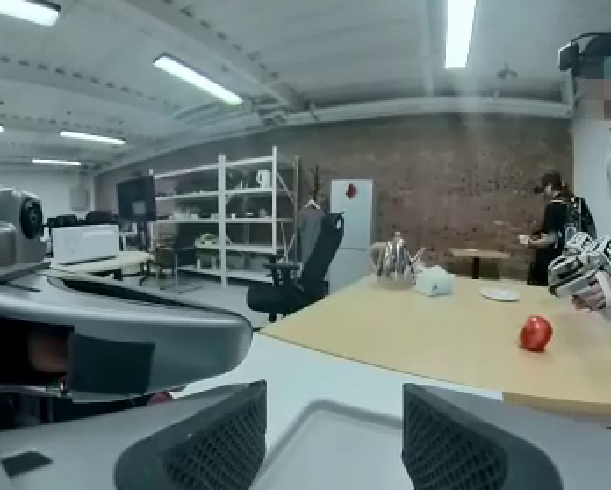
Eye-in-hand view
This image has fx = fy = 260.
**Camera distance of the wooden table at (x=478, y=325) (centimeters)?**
The depth is 64.3 cm.

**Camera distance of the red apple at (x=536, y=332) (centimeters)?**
The depth is 46.7 cm.

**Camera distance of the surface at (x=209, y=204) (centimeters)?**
The depth is 458.3 cm.

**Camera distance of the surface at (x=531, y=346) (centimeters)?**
The depth is 47.2 cm.

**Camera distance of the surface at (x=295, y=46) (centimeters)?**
The depth is 246.9 cm.

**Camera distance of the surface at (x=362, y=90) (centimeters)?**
The depth is 336.2 cm.

